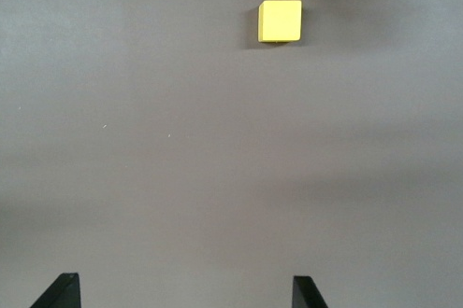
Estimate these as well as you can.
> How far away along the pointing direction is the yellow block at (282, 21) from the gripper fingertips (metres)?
Approx. 0.331 metres.
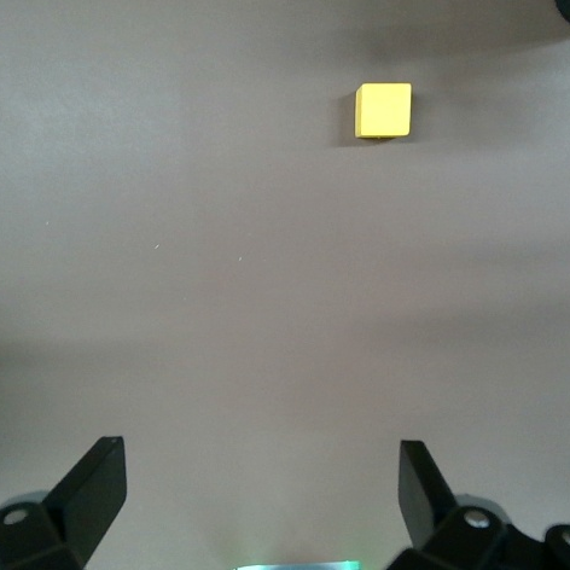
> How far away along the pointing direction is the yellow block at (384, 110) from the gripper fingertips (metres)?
Approx. 0.330 metres.
